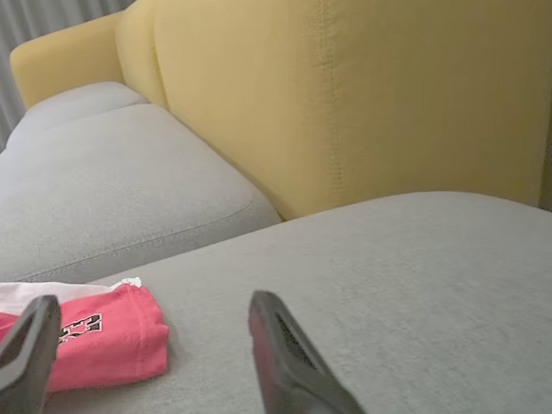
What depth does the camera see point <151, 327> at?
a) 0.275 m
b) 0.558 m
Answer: a
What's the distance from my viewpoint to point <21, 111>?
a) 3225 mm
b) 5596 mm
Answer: a
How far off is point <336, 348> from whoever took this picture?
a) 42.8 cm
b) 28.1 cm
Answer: b
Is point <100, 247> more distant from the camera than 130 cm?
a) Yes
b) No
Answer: b
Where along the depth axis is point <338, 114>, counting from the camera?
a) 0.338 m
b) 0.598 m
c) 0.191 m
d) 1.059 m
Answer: b
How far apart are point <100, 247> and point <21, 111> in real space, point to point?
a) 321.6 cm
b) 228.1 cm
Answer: a
